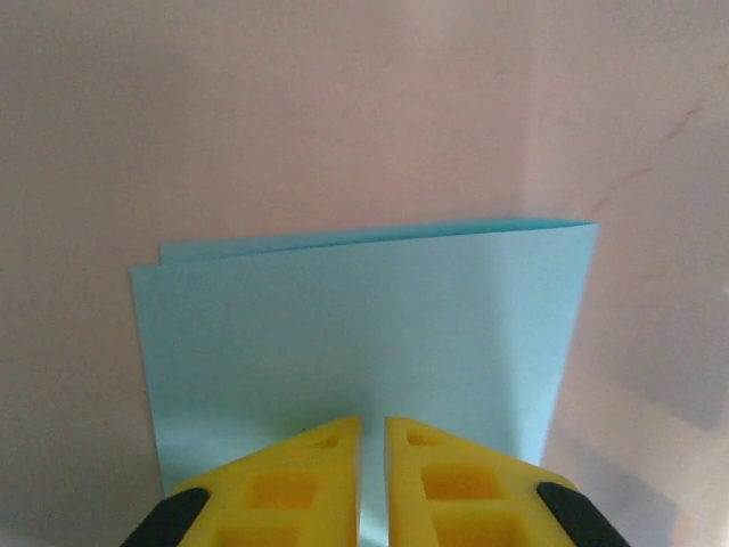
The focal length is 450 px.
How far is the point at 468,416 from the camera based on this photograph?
11.5cm

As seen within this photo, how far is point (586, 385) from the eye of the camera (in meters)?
0.142

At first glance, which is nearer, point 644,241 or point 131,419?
point 131,419

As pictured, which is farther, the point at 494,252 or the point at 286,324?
the point at 494,252

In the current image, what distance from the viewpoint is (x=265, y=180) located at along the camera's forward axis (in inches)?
2.77

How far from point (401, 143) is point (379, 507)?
0.085 m

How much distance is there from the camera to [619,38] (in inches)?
4.06

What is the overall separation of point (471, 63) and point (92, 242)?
0.071m

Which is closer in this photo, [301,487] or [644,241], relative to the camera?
[301,487]

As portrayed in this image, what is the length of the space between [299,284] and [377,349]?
2.4 centimetres

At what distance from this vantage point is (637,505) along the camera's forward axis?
0.199 m

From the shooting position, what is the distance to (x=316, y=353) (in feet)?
0.279

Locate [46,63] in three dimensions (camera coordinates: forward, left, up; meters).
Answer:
(0.053, 0.038, 0.025)

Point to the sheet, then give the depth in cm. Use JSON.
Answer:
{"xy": [365, 331], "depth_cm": 8.9}

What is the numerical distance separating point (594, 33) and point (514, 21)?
25mm

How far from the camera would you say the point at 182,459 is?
0.077 m

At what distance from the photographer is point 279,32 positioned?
0.065 metres

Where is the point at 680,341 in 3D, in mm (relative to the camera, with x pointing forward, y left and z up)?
(171, -122, -26)
